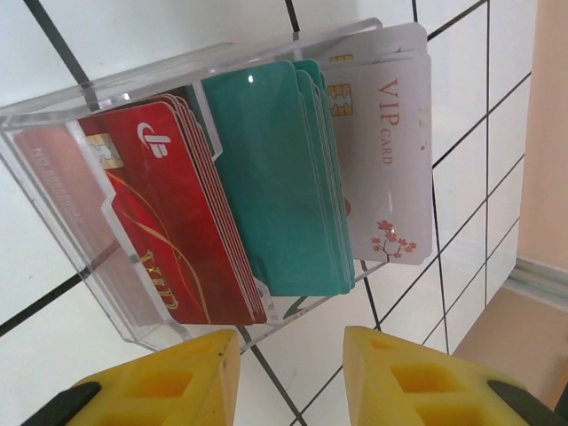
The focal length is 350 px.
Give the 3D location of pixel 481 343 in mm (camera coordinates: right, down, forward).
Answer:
(289, 186, 508)

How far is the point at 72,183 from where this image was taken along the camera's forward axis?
0.109m

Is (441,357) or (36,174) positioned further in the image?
(36,174)

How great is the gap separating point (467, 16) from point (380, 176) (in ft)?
0.695

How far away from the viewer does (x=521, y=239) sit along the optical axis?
53.2cm

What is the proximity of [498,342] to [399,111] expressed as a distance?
1.704ft

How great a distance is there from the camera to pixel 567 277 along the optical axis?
51.4cm

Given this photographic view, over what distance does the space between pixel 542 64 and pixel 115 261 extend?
460mm

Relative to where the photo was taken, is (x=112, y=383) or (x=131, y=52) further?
(x=131, y=52)

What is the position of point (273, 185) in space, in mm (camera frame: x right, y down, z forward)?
(-3, -11, 123)

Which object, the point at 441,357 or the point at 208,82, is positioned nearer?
the point at 441,357

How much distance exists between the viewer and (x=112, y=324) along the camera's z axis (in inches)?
5.98

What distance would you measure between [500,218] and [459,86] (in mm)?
222

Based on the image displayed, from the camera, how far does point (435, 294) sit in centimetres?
36.7

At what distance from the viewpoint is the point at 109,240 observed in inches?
4.75

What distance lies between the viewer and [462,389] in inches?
2.37

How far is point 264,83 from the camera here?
0.104 meters
